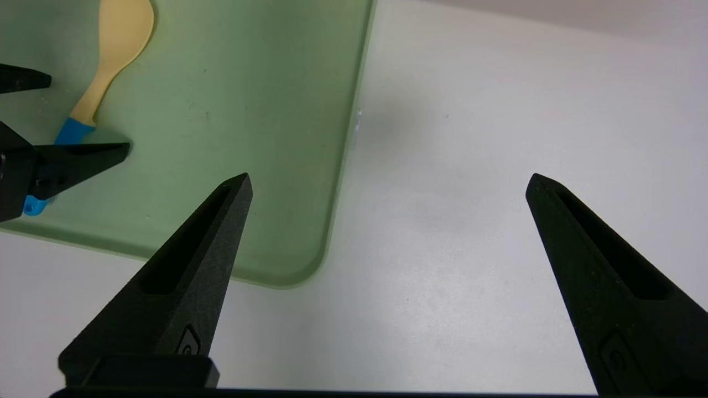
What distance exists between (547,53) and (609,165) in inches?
3.66

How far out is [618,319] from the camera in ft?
0.24

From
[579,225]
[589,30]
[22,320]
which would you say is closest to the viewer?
[579,225]

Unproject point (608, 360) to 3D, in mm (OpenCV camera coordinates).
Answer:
(54, 34, 77)

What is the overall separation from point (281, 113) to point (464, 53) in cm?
14.0

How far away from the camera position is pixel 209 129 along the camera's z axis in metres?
0.27

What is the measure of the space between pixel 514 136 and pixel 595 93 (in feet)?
0.22

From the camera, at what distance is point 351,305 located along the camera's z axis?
273mm

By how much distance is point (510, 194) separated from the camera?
0.26 metres

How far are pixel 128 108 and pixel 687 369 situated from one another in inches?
12.74

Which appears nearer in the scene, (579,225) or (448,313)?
(579,225)

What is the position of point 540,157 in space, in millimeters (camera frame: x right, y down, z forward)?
(134, -32, 262)

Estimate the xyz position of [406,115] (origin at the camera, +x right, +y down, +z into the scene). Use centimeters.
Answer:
(3.6, -6.3, 26.3)

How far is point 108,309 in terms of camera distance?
0.221ft

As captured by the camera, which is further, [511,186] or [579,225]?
[511,186]

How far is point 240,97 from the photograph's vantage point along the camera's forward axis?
0.868 feet

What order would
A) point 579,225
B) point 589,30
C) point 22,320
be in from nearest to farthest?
point 579,225, point 589,30, point 22,320

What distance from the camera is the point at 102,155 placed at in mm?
240

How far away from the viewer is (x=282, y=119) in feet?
0.87

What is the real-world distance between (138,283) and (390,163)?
0.21 m

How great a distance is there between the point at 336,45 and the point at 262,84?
61mm

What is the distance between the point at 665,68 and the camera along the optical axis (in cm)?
25.6

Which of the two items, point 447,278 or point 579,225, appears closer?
point 579,225
